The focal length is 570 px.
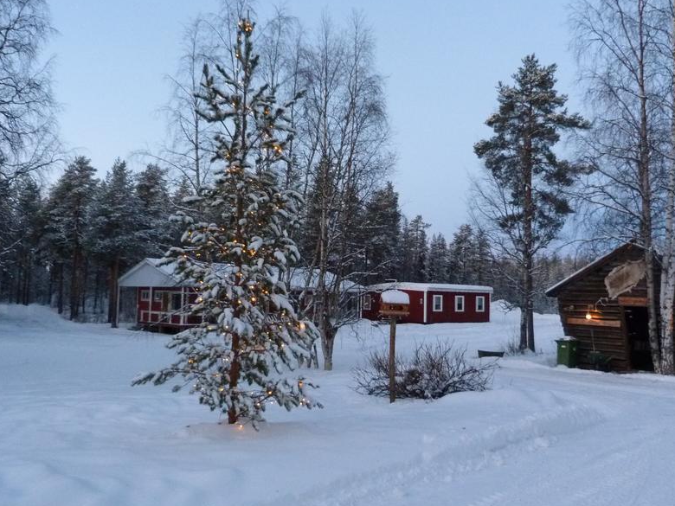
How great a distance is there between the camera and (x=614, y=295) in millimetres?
17108

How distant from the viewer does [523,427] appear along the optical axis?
7.90 metres

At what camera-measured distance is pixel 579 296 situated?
18.4 m

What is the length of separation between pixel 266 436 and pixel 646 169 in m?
13.4

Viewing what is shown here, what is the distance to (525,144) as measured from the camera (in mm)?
23745

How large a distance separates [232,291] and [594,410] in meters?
6.72

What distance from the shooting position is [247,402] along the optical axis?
22.4 ft

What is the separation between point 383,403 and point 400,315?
5.56 ft

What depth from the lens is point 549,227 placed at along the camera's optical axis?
23146mm

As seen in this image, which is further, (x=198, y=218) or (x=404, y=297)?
(x=404, y=297)

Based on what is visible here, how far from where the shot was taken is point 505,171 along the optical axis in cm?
2349

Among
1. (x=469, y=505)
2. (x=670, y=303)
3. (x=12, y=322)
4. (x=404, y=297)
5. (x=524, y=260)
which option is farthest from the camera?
(x=12, y=322)

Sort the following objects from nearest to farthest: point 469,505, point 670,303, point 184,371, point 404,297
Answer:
point 469,505, point 184,371, point 404,297, point 670,303

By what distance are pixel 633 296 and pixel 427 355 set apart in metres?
9.30

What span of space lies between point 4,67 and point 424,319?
30.5m

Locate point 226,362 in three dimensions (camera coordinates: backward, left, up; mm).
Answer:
(-6914, 1337, -1326)

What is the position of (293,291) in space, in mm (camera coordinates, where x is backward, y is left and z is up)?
(-17342, 1320, -1158)

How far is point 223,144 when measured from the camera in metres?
7.20

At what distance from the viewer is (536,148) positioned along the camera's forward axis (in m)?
23.6

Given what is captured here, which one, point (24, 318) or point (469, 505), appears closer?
point (469, 505)

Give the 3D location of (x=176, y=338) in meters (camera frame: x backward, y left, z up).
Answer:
(-6.83, 1.90, -1.02)

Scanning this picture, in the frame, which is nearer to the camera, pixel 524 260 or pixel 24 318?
pixel 524 260

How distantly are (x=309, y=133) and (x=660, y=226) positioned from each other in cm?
1021
